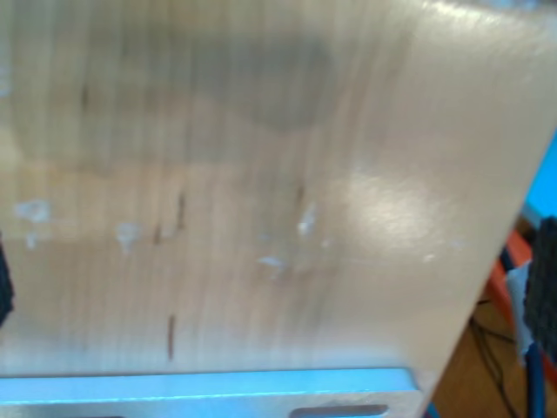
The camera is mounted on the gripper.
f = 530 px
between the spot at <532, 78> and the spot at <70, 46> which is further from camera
The spot at <532, 78>

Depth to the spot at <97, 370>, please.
15.4 cm

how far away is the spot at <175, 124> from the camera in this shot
11.7 cm

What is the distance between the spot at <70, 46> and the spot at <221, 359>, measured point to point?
9.8 cm

